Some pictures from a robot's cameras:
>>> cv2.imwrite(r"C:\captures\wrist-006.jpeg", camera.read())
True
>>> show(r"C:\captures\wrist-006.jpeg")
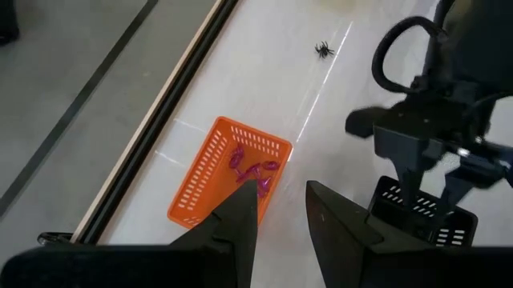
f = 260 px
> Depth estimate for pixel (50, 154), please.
Pixel (50, 154) is at a depth of 4.7 feet.
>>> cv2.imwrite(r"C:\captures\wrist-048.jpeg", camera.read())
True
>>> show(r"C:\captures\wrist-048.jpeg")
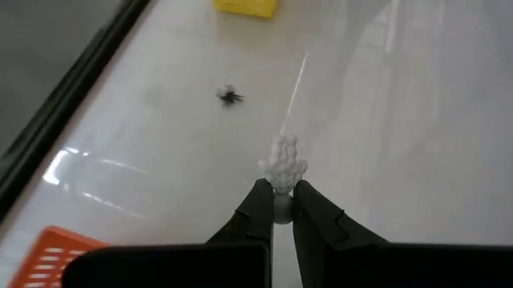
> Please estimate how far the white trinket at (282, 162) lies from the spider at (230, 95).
The white trinket at (282, 162) and the spider at (230, 95) are 0.8 feet apart.
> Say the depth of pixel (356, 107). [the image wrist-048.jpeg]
Along the camera's viewing axis, pixel (356, 107) is 1.0 feet out.
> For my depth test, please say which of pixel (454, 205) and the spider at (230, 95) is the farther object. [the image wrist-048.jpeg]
In terms of distance to the camera, between pixel (454, 205) and the spider at (230, 95) the larger belongs to the spider at (230, 95).
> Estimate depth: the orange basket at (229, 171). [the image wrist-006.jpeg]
From where the picture was taken, the orange basket at (229, 171) is about 1.3 feet away.
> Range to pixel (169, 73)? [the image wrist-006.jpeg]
The photo places pixel (169, 73) at a depth of 4.9 feet.
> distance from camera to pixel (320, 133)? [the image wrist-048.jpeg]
The camera sees pixel (320, 133) at a depth of 1.0 feet.
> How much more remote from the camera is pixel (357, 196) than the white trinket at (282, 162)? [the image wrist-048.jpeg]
The depth offset of pixel (357, 196) relative to the white trinket at (282, 162) is 0.5 feet.
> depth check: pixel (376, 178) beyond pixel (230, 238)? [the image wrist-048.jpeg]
Yes.
